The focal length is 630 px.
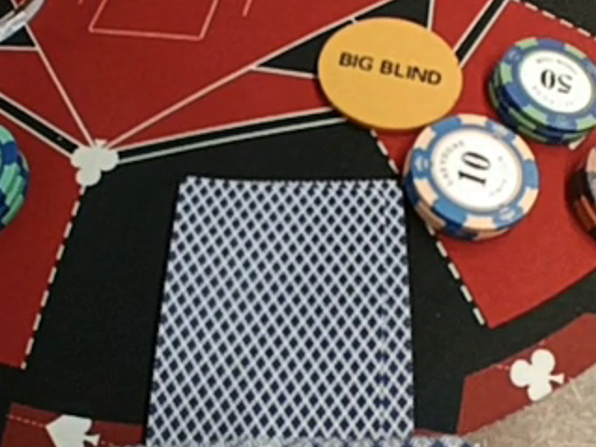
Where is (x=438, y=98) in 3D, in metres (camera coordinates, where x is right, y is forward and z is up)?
(0.046, 0.202, 0.042)

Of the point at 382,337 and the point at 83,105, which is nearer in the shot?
the point at 382,337

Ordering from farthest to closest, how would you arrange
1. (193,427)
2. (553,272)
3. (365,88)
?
(365,88), (553,272), (193,427)

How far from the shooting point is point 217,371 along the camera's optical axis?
16.5cm

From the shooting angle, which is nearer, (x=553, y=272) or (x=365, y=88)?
(x=553, y=272)

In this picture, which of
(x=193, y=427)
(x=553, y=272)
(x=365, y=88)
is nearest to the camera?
(x=193, y=427)

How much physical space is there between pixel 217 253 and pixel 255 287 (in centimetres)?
1.5

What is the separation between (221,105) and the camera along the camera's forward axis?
207mm

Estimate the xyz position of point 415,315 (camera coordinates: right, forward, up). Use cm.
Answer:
(3.3, 17.4, -2.6)

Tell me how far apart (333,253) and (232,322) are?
0.114 feet

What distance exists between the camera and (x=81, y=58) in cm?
21.9

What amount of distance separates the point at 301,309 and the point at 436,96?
85mm

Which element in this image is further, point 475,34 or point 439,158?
point 475,34

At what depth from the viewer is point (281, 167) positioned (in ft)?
0.642

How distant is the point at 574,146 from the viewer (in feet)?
0.647

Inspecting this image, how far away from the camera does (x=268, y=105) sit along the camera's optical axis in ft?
0.676

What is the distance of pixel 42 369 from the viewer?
0.169m

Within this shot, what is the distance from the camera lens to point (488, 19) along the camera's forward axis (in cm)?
22.3

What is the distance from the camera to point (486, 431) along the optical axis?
0.161 m

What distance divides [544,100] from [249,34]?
0.105 m

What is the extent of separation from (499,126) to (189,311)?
110mm

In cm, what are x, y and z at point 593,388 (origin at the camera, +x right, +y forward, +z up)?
(8.6, 16.5, -4.6)
